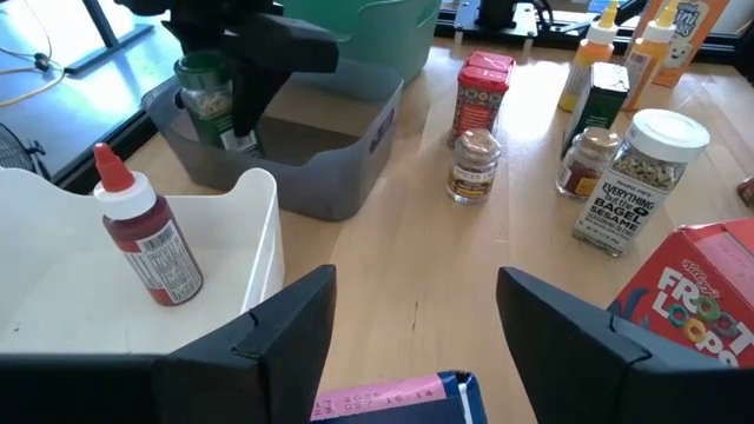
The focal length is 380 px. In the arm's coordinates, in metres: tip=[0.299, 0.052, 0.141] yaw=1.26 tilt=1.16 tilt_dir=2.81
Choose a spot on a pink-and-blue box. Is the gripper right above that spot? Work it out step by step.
Pink-and-blue box: at (395, 398)
Where the gripper would land: below the picture
Gap right in the picture ≈ -0.005 m
Gap up in the picture ≈ -0.023 m (as if seen from straight overhead; perspective puts the point's pixel above the landing spot)
Picture right, in the arm's axes = (cos(yaw), sin(yaw)) = (cos(1.26), sin(1.26)) = (0.306, 0.952)
Picture up, in the arm's axes = (-sin(yaw), cos(yaw)) = (-0.952, 0.306)
Move = gap right × picture right + gap up × picture up = -0.005 × (0.306, 0.952) + (-0.023) × (-0.952, 0.306) = (0.020, -0.012) m
Target = tip + move = (0.299, 0.052) + (0.020, -0.012) = (0.319, 0.040) m
Distance to move = √(0.020² + (-0.012)²) = 0.023 m
Lined up (within 0.02 m)? 0.023 ≥ 0.02, so no
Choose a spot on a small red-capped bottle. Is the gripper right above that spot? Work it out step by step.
Small red-capped bottle: at (145, 239)
Where the gripper would land: below the picture
Gap right in the picture ≈ -0.145 m
Gap up in the picture ≈ 0.086 m
Picture right, in the arm's axes = (cos(yaw), sin(yaw)) = (cos(1.26), sin(1.26)) = (0.306, 0.952)
Picture up, in the arm's axes = (-sin(yaw), cos(yaw)) = (-0.952, 0.306)
Move = gap right × picture right + gap up × picture up = -0.145 × (0.306, 0.952) + 0.086 × (-0.952, 0.306) = (-0.126, -0.112) m
Target = tip + move = (0.299, 0.052) + (-0.126, -0.112) = (0.173, -0.060) m
Distance to move = √((-0.126)² + (-0.112)²) = 0.169 m
Lined up (within 0.02 m)? 0.169 ≥ 0.02, so no
